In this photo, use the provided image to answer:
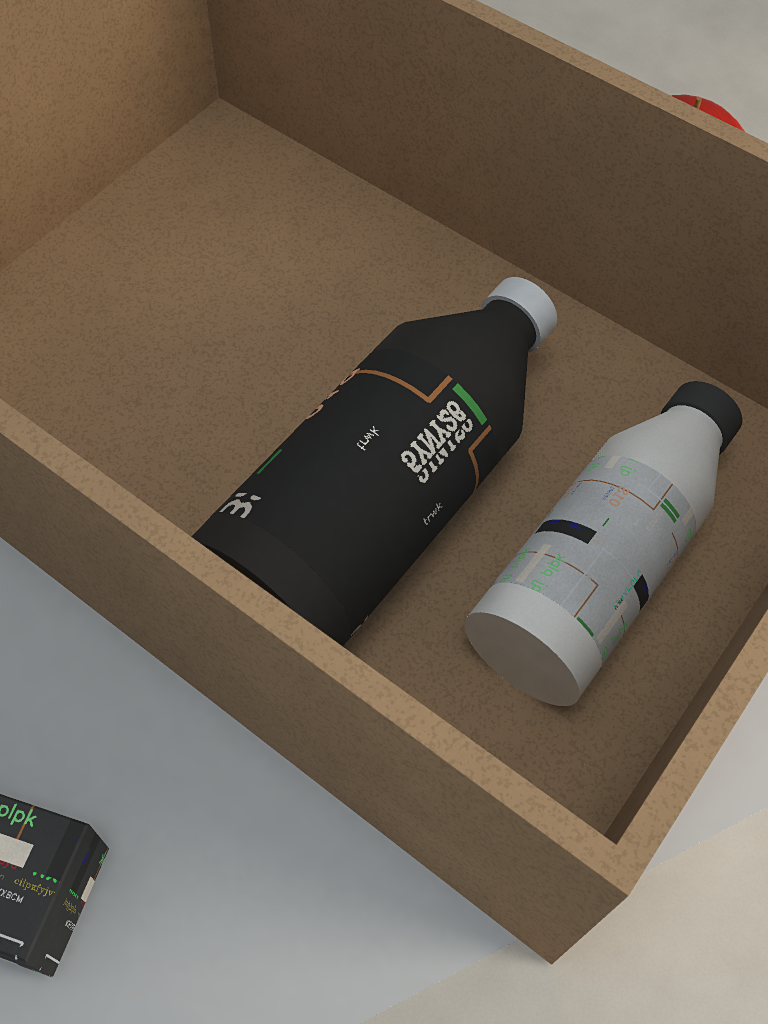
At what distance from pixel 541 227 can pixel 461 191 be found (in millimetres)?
44

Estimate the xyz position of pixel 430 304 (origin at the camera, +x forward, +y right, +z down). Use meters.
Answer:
(0.512, 0.022, -0.097)

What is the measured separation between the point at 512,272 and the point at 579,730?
8.89 inches

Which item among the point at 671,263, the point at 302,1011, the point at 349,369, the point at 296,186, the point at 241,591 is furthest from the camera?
the point at 296,186

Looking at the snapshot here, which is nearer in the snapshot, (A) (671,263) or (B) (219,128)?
(A) (671,263)

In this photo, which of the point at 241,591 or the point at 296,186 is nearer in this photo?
the point at 241,591

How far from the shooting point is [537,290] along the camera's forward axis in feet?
1.493

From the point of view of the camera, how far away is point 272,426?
1.562 ft

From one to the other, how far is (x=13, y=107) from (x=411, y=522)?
25.3 cm

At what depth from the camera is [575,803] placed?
0.398 metres

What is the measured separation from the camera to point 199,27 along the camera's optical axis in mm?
536

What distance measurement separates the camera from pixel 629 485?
0.408 metres

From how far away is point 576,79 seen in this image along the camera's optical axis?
16.75 inches

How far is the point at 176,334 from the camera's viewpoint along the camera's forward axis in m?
0.500

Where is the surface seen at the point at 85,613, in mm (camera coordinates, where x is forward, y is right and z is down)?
(434, -118, 40)

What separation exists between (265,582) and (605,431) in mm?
187

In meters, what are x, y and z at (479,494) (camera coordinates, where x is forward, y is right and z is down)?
(0.462, 0.040, -0.007)

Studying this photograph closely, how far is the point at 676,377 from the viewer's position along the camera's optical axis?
0.495 meters

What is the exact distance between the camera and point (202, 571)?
0.310 meters

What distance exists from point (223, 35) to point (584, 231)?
209 mm

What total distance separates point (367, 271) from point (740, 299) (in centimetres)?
17.1

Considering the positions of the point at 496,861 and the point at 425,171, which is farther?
the point at 425,171

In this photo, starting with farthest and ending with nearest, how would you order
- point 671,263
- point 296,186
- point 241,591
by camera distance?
point 296,186 > point 671,263 > point 241,591
